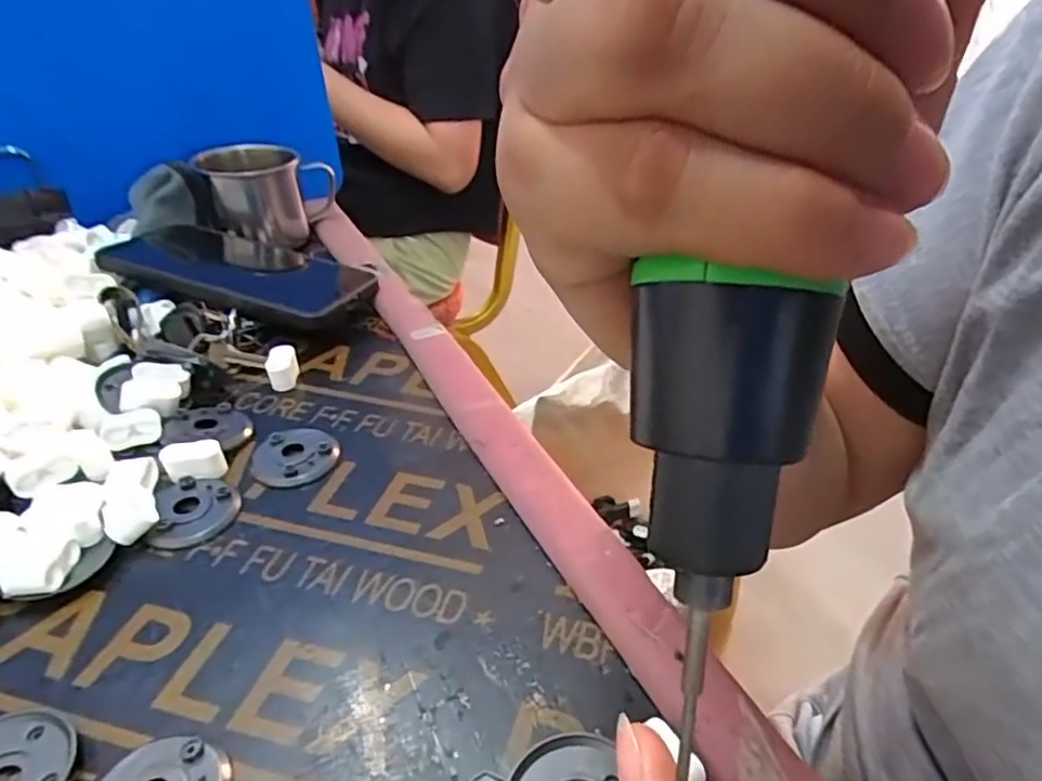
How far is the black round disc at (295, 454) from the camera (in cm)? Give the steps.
Edges: (250, 465), (340, 451)
True size ≈ 4.6 cm
Size in pixels = √((340 − 250)² + (465 − 451)²) = 91 px
Focal length ≈ 640 px
Depth = focal length × true size / size in pixels = 640 × 4.6 / 91 = 32.4 cm
